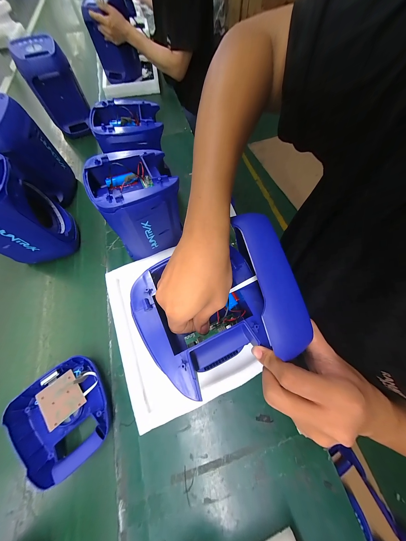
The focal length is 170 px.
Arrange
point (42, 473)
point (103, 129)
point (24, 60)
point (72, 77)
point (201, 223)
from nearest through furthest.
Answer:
point (201, 223) < point (42, 473) < point (103, 129) < point (24, 60) < point (72, 77)

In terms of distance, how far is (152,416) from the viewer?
332mm

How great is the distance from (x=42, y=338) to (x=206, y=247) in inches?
20.86

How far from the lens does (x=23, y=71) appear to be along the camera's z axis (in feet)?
2.039

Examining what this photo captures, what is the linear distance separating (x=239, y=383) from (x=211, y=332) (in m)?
0.175

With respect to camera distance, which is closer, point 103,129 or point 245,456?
point 245,456

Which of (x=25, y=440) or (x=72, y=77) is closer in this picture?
(x=25, y=440)

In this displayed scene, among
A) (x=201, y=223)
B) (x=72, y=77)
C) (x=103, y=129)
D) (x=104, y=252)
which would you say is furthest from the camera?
(x=72, y=77)

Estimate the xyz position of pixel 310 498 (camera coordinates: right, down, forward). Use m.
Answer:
(0.194, 0.411, 0.308)

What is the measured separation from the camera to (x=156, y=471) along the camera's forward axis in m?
0.321

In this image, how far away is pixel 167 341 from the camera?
20.7 centimetres

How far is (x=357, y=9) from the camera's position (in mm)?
155

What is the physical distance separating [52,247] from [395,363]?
72.4cm

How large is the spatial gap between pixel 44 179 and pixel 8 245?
249mm

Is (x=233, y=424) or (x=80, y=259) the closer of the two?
(x=233, y=424)

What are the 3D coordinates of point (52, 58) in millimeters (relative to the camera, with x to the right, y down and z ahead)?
(-541, -762, 613)

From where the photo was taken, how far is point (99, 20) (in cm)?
79.8

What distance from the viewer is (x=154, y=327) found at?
212 mm

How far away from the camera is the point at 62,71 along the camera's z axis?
2.147 feet

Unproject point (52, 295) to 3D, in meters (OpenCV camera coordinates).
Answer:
(-0.429, 0.071, 0.486)

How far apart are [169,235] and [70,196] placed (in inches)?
18.23

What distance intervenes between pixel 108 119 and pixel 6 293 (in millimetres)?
652

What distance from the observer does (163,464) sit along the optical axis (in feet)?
1.062
